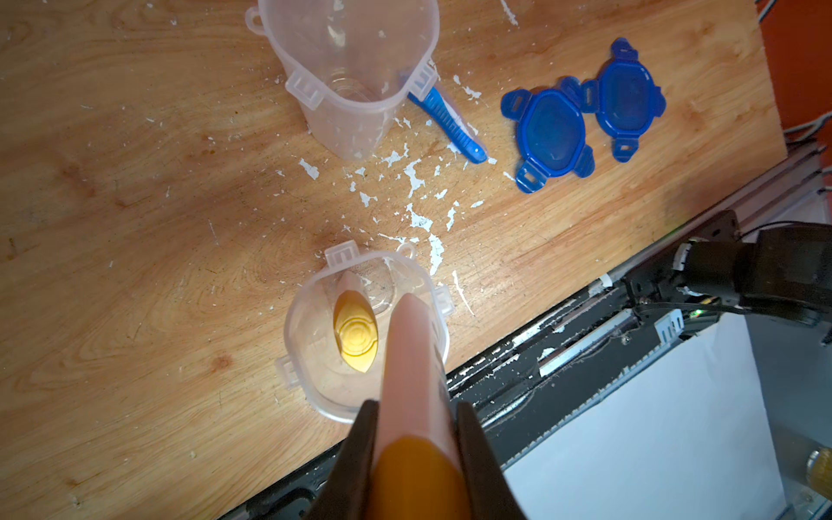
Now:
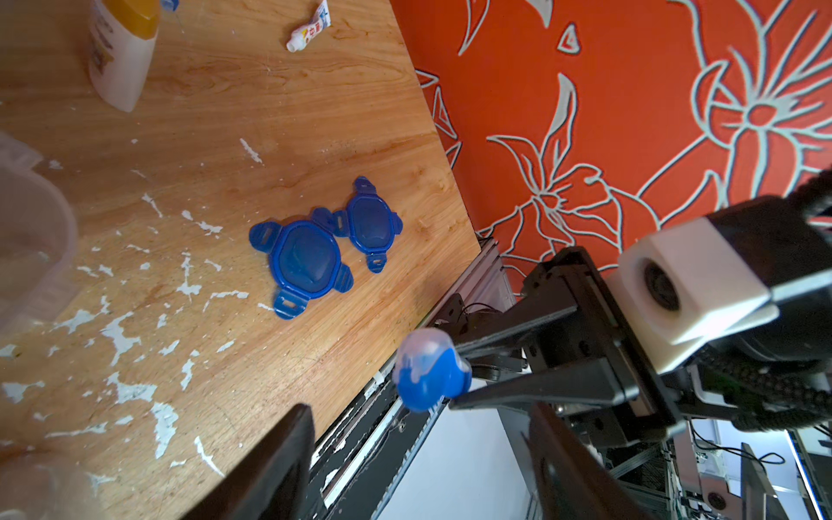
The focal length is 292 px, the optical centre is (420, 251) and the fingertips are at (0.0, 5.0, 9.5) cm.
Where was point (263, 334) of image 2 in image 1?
[505, 201]
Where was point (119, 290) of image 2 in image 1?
[414, 140]
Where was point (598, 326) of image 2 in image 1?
out of view
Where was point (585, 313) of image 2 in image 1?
out of view
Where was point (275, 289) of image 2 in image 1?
[518, 160]
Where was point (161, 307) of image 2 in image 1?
[437, 159]
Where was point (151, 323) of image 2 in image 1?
[430, 171]
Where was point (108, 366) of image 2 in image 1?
[407, 197]
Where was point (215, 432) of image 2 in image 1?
[466, 272]
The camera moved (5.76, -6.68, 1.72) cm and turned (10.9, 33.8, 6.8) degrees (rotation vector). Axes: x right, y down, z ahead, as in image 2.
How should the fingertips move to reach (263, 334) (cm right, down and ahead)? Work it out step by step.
Match in image 1: (505, 201)
Lens distortion: small, but non-square pixels can throw off triangulation
Estimated depth ~ 29.7 cm
Right of the camera ~ -16.1 cm
Down from the camera ~ 7.9 cm
From the fingertips = (right, down, depth) - fingertips = (-16.1, 7.9, 29.7) - (0.0, 5.0, 9.5) = (-16.1, 2.9, 20.2) cm
Between the fingers? no
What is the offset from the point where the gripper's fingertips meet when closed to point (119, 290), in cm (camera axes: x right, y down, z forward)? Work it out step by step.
Match in image 1: (414, 140)
Lens distortion: small, but non-square pixels can throw off triangulation
Estimated depth ~ 22.6 cm
Right of the camera ~ -23.4 cm
Down from the camera ~ 2.8 cm
From the fingertips = (right, down, depth) - fingertips = (-23.4, 2.8, 22.6) - (0.0, 5.0, 9.5) = (-23.4, -2.2, 13.1) cm
Between the fingers? no
